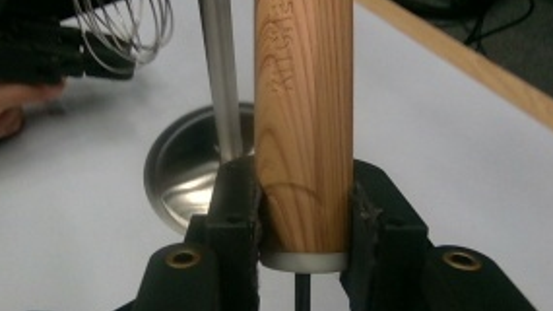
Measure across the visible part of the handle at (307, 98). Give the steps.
Physical size ≈ 2.1 cm
Edge pixels: (255, 98), (352, 98)
Apparent size = 352 - 255 = 97 px
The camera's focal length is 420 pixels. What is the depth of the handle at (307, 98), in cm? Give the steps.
Depth = focal length × physical size / apparent size = 420 × 2.1 / 97 = 9.1 cm
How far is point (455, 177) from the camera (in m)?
0.34
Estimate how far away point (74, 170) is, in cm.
35.6
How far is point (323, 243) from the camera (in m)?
0.09
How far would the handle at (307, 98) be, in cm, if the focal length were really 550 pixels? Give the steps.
Depth = focal length × physical size / apparent size = 550 × 2.1 / 97 = 11.9 cm
